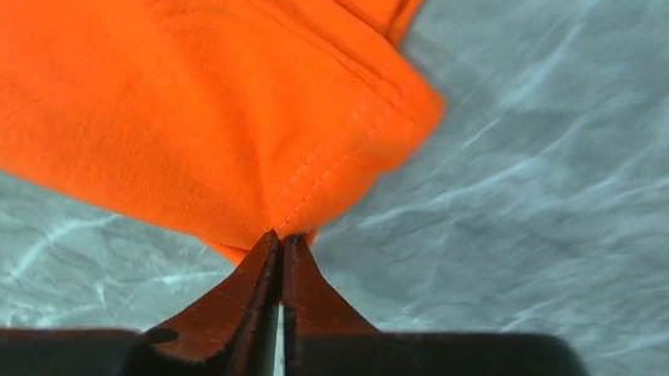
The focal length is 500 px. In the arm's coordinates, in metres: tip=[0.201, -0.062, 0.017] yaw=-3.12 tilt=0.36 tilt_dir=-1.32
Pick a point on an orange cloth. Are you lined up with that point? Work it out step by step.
Orange cloth: pixel (165, 53)
Where the gripper would land: (285, 227)
Offset right in the picture ≈ -0.030 m
Offset up in the picture ≈ 0.056 m
Picture right, in the arm's axes = (cos(yaw), sin(yaw)) = (cos(-3.12), sin(-3.12)) = (-1.000, -0.022)
Picture up, in the arm's axes = (-sin(yaw), cos(yaw)) = (0.022, -1.000)
Move = offset right × picture right + offset up × picture up = -0.030 × (-1.000, -0.022) + 0.056 × (0.022, -1.000) = (0.031, -0.055) m
New position = tip + move = (0.201, -0.062) + (0.031, -0.055) = (0.232, -0.117) m
Distance to move = √(0.031² + (-0.055)²) = 0.063 m
Lined up (within 0.02 m)? 0.063 ≥ 0.02, so no
